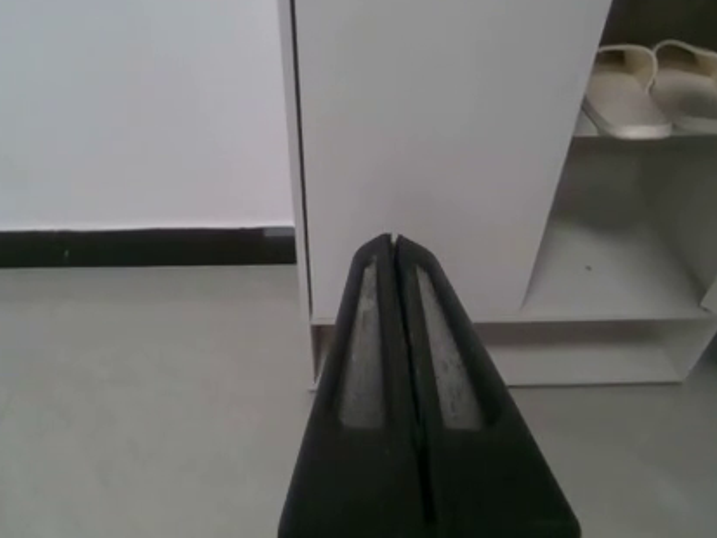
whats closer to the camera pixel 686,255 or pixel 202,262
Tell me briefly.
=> pixel 686,255
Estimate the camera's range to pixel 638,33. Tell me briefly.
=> Looks like 74.8 cm.
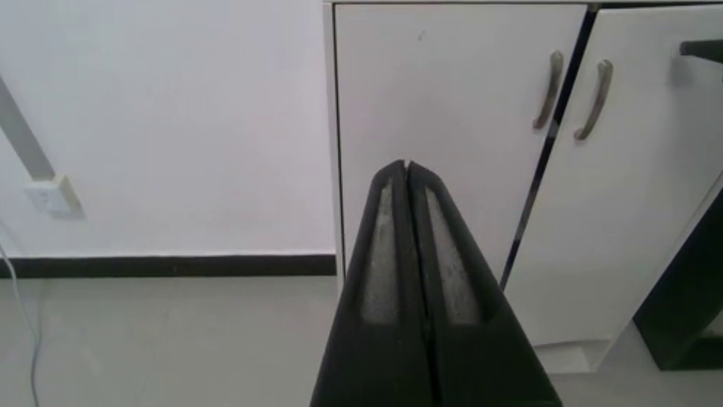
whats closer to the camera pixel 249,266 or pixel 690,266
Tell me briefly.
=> pixel 690,266
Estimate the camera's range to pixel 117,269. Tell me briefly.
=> Looks like 112.8 cm.
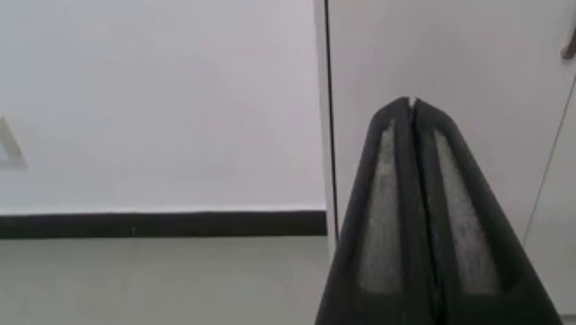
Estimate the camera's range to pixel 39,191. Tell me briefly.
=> Looks like 113.9 cm.
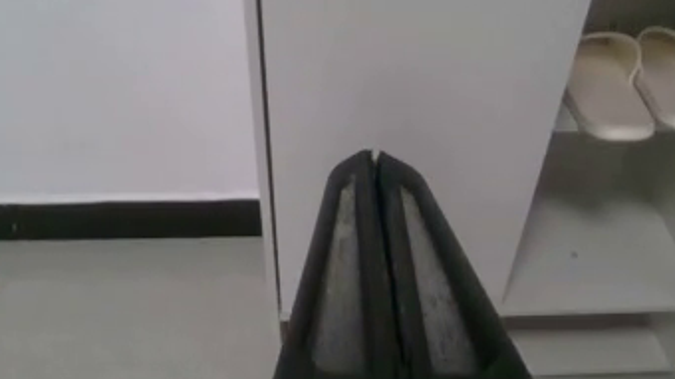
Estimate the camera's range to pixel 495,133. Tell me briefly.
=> Looks like 57.2 cm.
